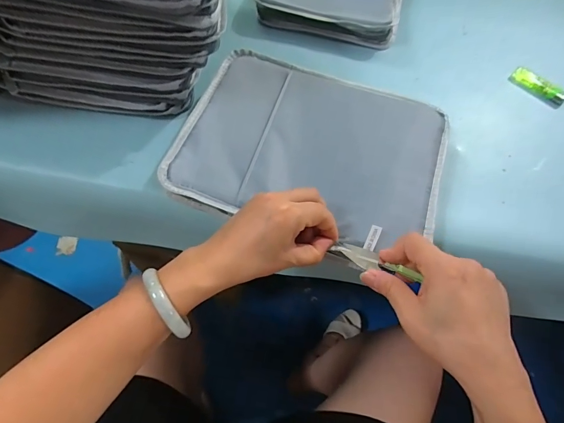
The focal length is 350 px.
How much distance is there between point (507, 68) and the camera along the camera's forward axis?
0.512 m

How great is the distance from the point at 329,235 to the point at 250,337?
0.670 m

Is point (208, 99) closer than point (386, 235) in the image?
No

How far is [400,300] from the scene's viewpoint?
28.7 centimetres

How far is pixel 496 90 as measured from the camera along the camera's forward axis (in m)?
0.487

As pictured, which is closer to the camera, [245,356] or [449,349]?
[449,349]

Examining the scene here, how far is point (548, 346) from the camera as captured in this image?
2.970 feet

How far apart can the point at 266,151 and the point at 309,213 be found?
11.1 cm

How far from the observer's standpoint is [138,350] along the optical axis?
28.0 centimetres

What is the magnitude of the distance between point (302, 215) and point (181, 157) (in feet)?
0.523

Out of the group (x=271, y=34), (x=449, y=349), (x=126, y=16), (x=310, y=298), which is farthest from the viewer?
(x=310, y=298)

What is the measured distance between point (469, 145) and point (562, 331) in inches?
29.24

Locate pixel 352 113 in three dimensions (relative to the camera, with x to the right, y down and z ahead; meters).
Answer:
(0.080, -0.111, 0.399)

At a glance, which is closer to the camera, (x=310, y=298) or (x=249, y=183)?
(x=249, y=183)

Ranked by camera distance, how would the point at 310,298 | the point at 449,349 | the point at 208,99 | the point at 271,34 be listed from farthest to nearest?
the point at 310,298, the point at 271,34, the point at 208,99, the point at 449,349

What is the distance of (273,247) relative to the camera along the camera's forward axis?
0.989ft

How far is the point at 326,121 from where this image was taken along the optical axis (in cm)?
39.4

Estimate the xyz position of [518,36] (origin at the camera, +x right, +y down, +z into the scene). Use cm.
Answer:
(37.0, -27.4, 54.9)

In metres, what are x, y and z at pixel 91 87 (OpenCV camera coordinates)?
(-0.228, -0.149, 0.420)

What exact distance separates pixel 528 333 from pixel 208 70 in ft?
3.356

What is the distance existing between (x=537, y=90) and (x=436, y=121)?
0.198 meters

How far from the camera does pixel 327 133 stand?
39.0 cm

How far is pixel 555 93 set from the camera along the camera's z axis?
0.473m
